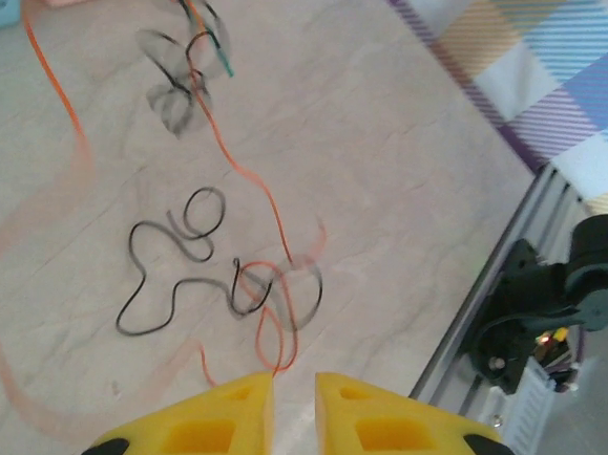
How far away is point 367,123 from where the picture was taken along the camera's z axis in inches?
18.40

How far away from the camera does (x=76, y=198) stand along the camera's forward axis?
0.28 m

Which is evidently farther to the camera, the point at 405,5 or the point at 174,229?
the point at 405,5

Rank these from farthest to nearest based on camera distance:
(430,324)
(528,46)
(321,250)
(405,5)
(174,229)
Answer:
1. (405,5)
2. (528,46)
3. (430,324)
4. (321,250)
5. (174,229)

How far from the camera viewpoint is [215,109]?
1.205 ft

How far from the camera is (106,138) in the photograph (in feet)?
1.00

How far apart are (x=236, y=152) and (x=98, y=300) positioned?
0.17 m

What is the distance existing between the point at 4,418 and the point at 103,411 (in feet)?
0.16

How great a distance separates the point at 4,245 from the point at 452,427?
0.892 feet

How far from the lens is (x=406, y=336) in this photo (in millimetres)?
369

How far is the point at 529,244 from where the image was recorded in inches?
20.25

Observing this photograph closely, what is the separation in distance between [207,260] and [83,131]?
0.430 ft

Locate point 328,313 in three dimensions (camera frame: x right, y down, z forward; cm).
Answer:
(2.0, 7.1, 33.8)

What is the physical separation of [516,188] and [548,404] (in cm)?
28.3

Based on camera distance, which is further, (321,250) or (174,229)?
(321,250)

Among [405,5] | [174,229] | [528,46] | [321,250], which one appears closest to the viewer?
[174,229]

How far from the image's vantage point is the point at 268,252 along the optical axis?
1.095 feet

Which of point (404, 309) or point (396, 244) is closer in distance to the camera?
point (404, 309)

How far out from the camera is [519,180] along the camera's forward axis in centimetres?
58.7

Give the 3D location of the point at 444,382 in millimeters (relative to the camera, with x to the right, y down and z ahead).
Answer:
(126, 139, 369)

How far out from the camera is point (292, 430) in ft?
0.93

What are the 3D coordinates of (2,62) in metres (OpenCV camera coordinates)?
(-0.215, -0.118, 0.288)

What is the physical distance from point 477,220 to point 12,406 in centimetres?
47.3
